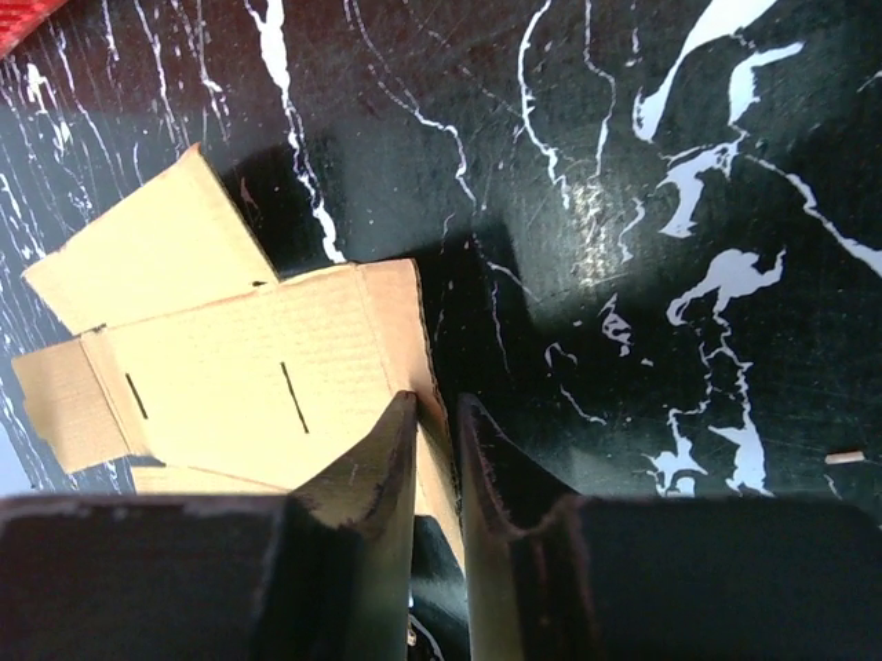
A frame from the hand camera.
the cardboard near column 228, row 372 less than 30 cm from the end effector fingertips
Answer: yes
